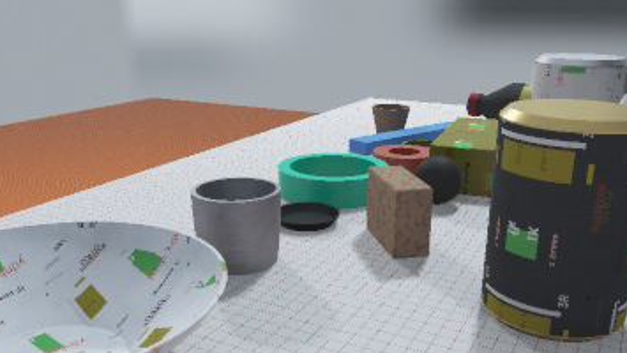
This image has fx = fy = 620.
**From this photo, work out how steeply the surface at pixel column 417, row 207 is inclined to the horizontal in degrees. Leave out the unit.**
90

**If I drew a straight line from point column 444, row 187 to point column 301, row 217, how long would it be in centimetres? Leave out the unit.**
12

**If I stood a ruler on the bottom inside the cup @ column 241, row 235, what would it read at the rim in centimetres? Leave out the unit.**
4

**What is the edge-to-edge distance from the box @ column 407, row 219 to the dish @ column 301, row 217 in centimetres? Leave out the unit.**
2

